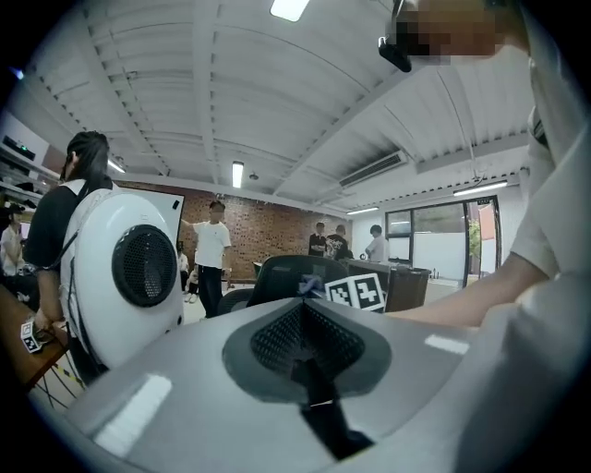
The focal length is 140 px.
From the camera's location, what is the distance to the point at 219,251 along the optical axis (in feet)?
5.55
